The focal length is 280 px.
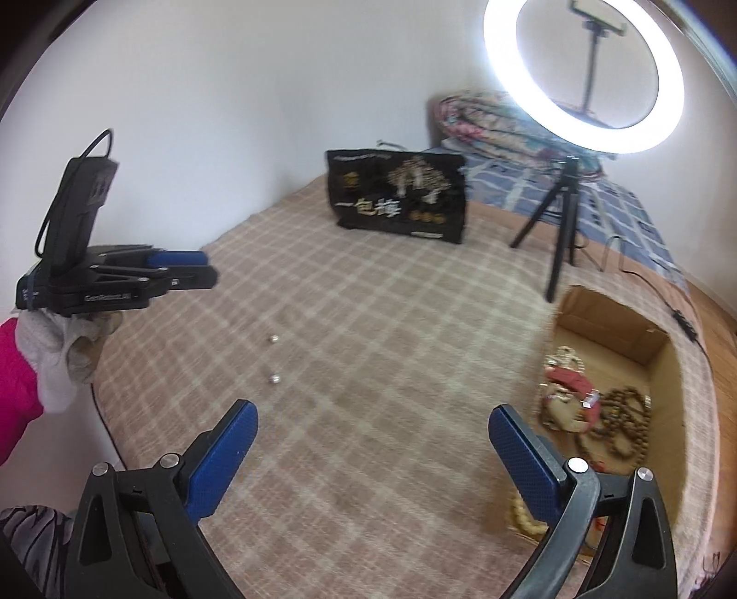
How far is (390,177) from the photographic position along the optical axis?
16.09 inches

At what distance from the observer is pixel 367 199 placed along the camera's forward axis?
1.461ft

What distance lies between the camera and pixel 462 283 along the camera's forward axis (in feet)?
1.199

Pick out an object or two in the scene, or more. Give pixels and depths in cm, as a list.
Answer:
- cardboard box (613, 314): 23.6 cm
- pearls (273, 339): 31.5 cm

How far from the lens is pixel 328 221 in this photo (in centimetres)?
51.5

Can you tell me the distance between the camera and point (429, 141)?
41.92 inches

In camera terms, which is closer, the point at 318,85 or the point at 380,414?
the point at 380,414

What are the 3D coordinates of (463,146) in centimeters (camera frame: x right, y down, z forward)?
(38.5, -72.3, 97.7)

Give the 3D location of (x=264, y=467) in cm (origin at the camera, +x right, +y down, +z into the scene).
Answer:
(-9.3, 12.9, 21.2)

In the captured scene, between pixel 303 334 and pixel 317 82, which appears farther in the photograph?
pixel 317 82

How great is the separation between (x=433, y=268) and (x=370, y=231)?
0.149m

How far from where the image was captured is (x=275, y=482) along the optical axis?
7.98 inches

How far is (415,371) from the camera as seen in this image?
0.898ft

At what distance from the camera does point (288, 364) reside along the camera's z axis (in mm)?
292

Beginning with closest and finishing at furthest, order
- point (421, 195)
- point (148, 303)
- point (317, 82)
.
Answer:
point (148, 303)
point (421, 195)
point (317, 82)

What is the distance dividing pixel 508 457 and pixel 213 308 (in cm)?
39.8

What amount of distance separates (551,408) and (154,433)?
16.15 inches

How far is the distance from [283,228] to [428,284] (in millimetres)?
315
